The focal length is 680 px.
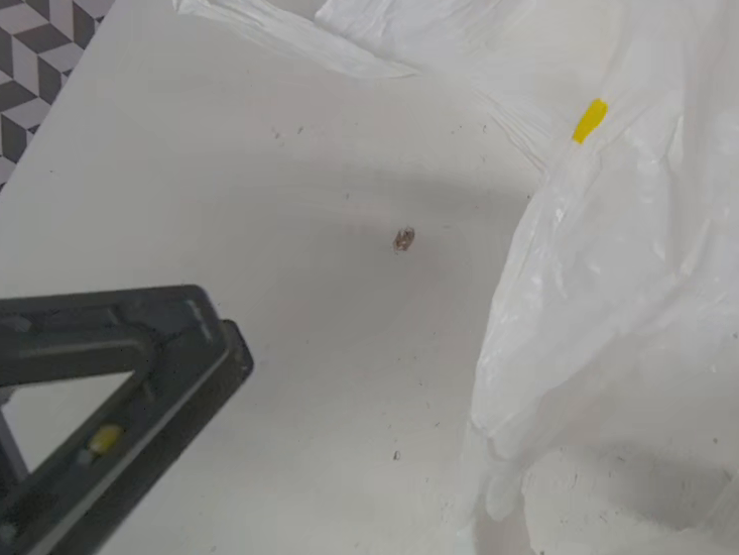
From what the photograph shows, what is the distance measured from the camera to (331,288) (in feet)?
1.029

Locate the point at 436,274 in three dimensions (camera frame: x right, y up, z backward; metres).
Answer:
(0.030, 0.002, -0.286)

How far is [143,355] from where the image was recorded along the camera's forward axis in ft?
0.469

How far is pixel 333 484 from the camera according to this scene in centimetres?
27.9

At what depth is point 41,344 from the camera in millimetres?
142

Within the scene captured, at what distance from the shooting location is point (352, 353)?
0.969 ft

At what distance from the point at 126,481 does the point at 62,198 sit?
1.186 feet

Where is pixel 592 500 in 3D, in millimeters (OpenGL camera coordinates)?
(76, -69, -224)

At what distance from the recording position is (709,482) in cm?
20.3

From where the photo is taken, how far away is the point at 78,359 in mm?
144

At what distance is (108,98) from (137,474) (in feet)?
1.288

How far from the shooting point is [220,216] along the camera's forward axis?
37.0cm

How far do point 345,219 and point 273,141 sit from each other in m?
0.074

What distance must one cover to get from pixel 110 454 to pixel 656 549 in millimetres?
147

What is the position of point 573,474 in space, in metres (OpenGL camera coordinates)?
(0.071, -0.063, -0.229)

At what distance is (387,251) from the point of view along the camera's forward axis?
303 millimetres
